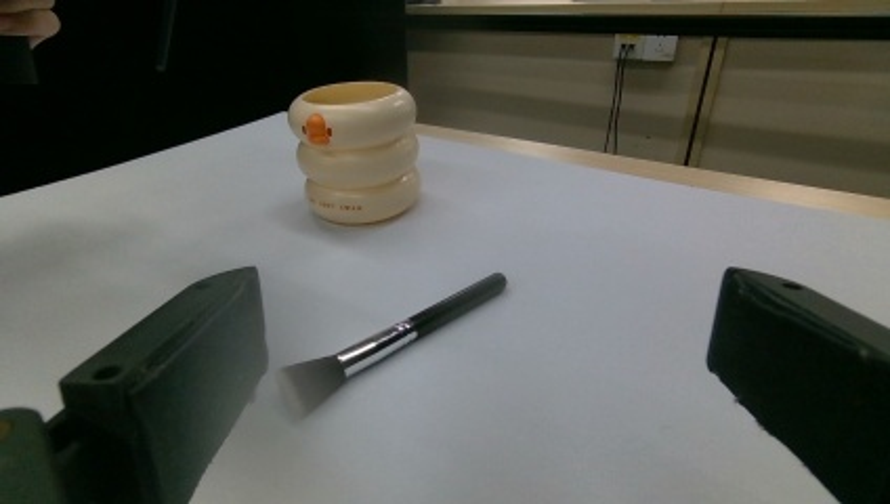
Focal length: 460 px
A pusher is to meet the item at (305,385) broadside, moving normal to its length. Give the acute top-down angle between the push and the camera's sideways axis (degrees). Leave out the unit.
56
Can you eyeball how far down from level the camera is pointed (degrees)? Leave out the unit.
32
